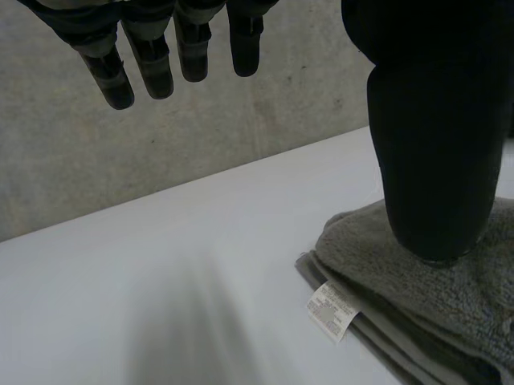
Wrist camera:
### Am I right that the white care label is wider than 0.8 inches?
Yes.

